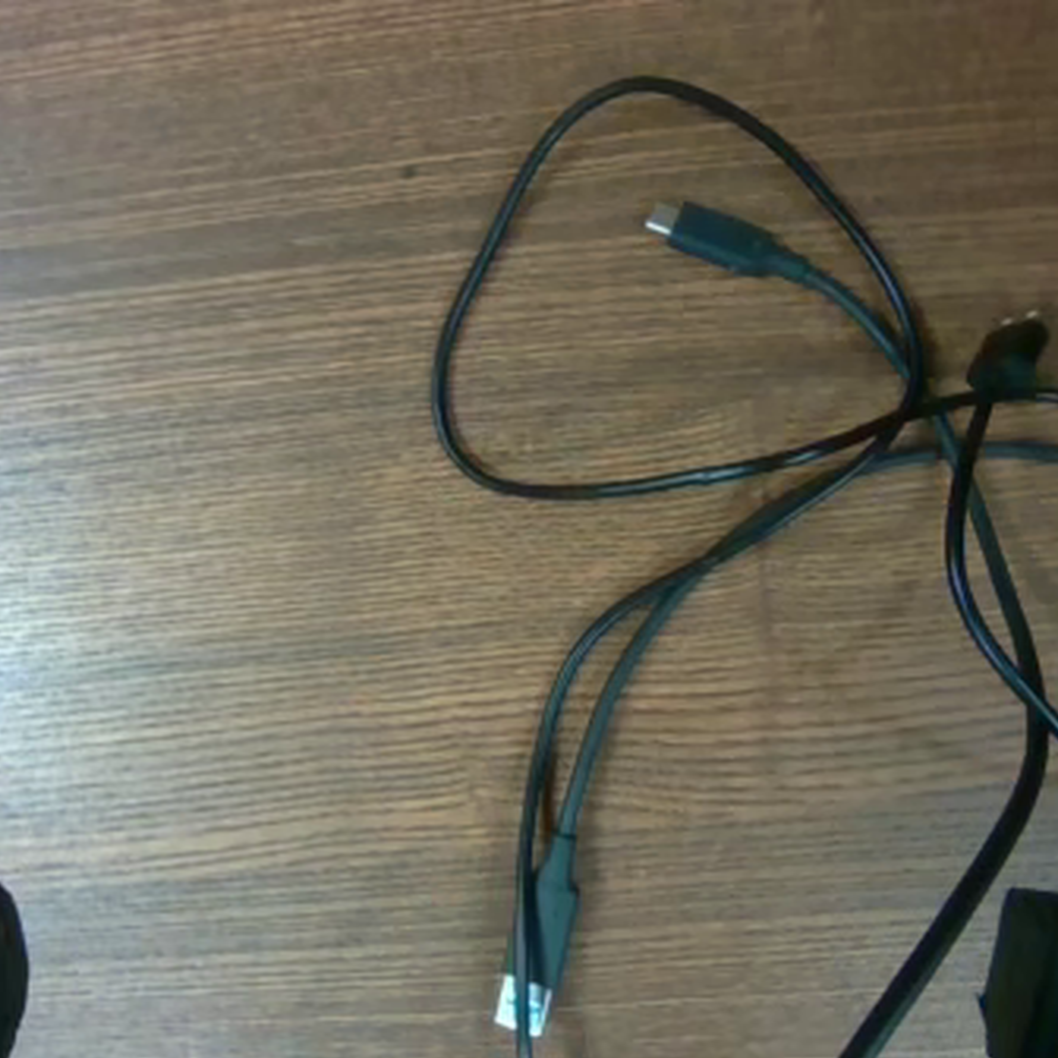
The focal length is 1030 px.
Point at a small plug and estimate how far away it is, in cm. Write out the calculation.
Location: (703, 234)
Edge pixels: (652, 212), (805, 271)
Size in the image = sqrt((805 - 652)**2 + (271 - 212)**2) = 164 px
Actual size ~ 4.1 cm
Distance from the camera = focal length * actual size / size in the image = 1030 * 4.1 / 164 = 25.8 cm
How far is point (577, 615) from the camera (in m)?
0.255
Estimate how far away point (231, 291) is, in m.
0.262
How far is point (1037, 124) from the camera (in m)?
0.256
